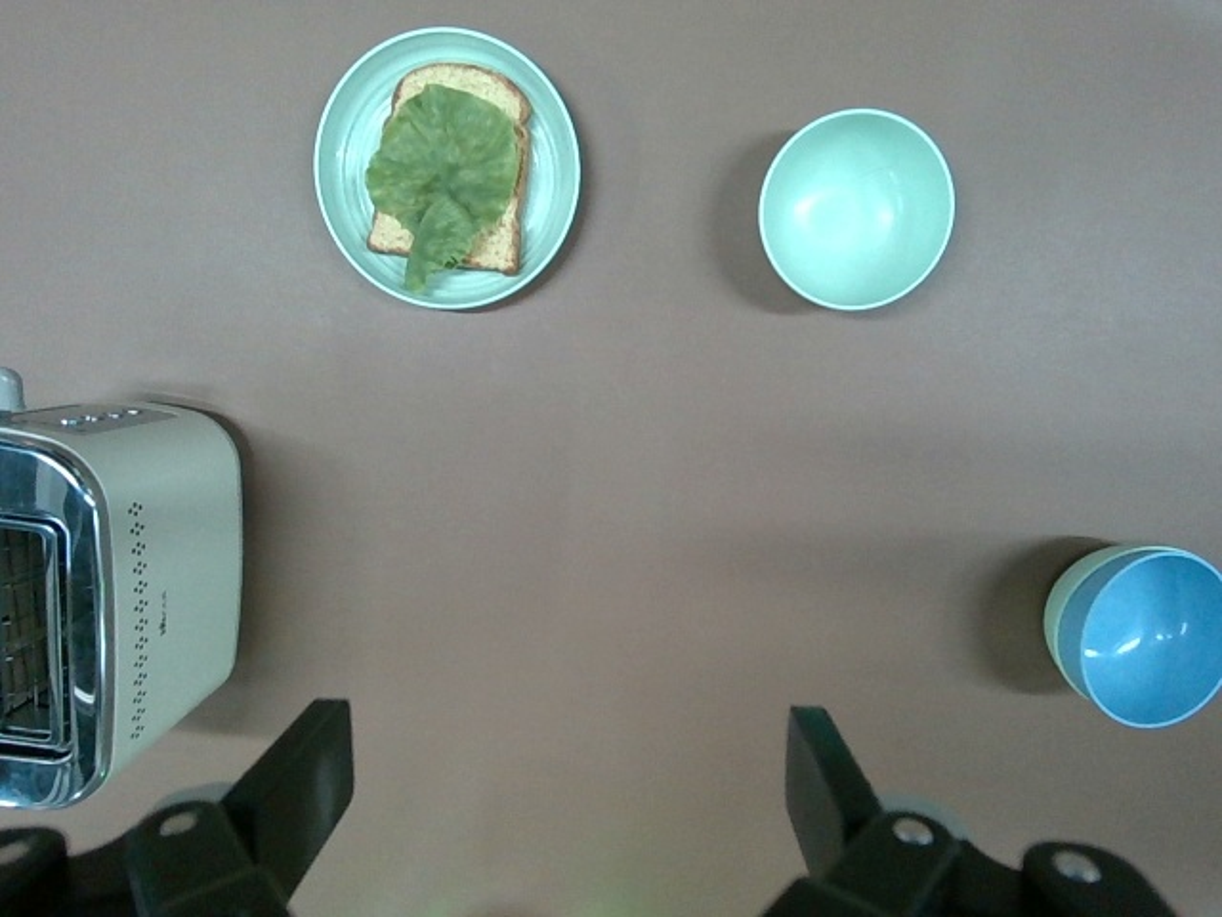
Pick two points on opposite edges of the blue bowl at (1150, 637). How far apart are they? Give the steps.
True size ≈ 13.8 cm
Edge pixels: (1132, 545), (1132, 726)
Size in the image = 726 - 545 = 181 px
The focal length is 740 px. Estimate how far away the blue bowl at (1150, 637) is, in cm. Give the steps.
Distance = focal length × true size / size in the image = 740 × 13.8 / 181 = 56.4 cm
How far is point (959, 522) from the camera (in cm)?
60.2
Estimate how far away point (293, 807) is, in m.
0.124
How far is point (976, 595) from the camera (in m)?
0.613
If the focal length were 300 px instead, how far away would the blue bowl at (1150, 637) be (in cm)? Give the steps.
Distance = focal length × true size / size in the image = 300 × 13.8 / 181 = 22.9 cm
